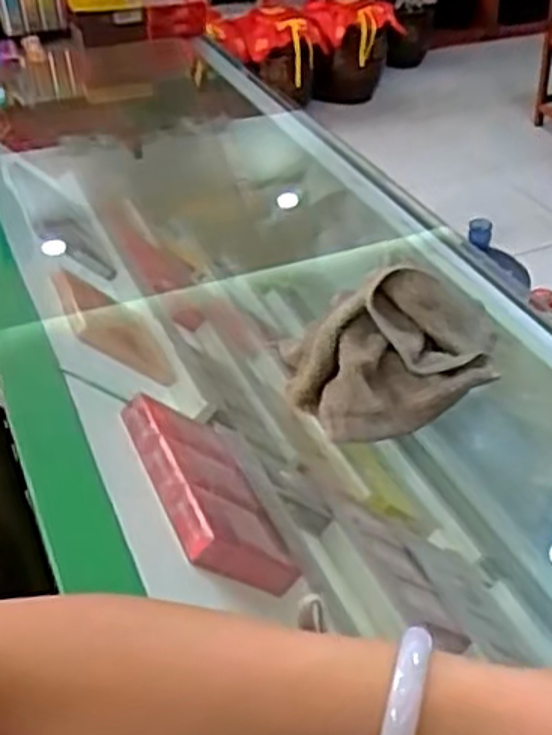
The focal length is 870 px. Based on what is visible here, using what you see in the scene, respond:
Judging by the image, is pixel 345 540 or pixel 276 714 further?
pixel 345 540

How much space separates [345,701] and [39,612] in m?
0.13

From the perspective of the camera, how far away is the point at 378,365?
1.813 ft

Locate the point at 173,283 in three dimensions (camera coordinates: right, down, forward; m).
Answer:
(-0.138, -0.116, 1.230)

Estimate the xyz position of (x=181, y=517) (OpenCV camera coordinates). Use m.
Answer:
(-0.060, 0.097, 0.578)

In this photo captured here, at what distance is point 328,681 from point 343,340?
0.832 ft

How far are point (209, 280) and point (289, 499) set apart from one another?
1.891 ft

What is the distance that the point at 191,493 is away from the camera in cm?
59.2

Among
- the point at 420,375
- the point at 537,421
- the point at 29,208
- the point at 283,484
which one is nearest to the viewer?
the point at 420,375

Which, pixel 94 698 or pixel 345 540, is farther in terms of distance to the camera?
pixel 345 540

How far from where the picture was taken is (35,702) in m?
0.34

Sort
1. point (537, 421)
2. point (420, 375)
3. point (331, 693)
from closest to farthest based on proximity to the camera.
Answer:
point (331, 693) < point (420, 375) < point (537, 421)

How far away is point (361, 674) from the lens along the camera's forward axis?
33.2cm

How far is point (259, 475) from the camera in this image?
705 mm

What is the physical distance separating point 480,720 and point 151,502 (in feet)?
1.41

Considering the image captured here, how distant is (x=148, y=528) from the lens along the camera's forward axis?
0.72 m

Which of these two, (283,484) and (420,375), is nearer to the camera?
(420,375)

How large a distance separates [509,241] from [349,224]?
1331mm

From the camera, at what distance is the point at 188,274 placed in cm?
123.7

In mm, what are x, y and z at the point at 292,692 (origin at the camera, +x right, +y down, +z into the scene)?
(7, 124, 336)

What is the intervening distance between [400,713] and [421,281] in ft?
0.97

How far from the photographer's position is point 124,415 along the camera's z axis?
26.55 inches
